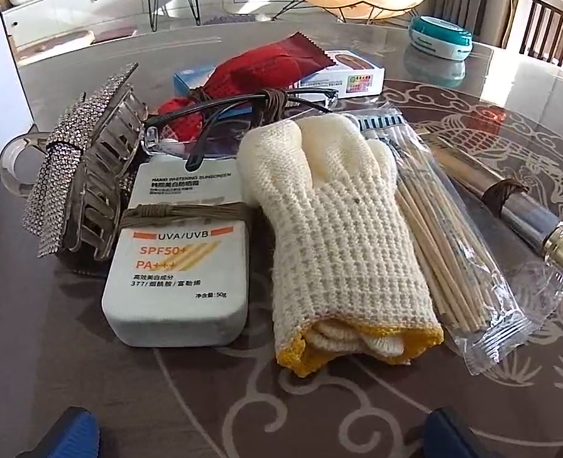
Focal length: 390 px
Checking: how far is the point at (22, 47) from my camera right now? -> 210.0cm.
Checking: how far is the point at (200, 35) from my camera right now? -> 38.5cm.
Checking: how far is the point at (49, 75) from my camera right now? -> 33.3cm.
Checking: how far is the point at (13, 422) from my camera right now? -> 9.7cm.
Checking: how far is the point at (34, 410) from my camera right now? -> 10.2cm.
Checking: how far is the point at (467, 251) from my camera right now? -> 14.2cm.
